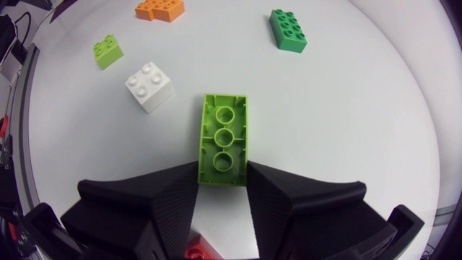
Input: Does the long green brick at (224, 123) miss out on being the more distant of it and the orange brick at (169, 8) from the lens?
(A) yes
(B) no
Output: (A)
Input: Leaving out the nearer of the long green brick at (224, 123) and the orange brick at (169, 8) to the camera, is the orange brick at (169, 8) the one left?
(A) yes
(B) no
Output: (A)
